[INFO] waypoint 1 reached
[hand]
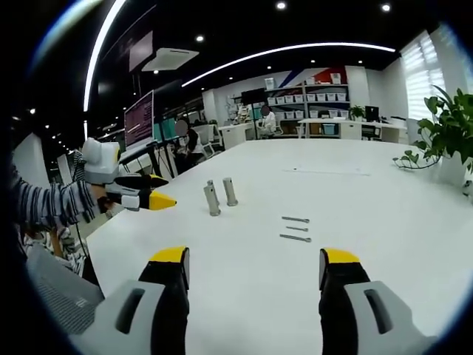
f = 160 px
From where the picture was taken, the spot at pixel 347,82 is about 3.5m away.
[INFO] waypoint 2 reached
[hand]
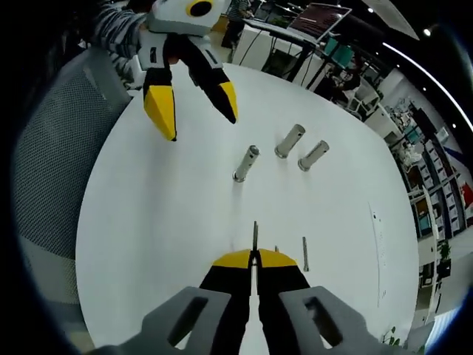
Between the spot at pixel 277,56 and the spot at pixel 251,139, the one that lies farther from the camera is the spot at pixel 277,56.
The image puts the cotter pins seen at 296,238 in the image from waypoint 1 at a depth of 0.2m.
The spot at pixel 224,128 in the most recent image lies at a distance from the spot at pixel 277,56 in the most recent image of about 2.2m.
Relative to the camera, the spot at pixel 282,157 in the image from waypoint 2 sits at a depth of 0.3m.
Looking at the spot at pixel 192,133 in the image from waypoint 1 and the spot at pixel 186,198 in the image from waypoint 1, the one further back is the spot at pixel 192,133 in the image from waypoint 1.
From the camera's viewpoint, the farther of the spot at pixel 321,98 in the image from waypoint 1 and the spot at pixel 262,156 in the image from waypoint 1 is the spot at pixel 321,98 in the image from waypoint 1.
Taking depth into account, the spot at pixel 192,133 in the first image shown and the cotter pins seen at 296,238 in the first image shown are 2.4m apart.
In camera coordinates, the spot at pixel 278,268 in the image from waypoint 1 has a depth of 0.2m.
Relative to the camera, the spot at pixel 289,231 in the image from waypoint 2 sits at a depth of 0.2m.
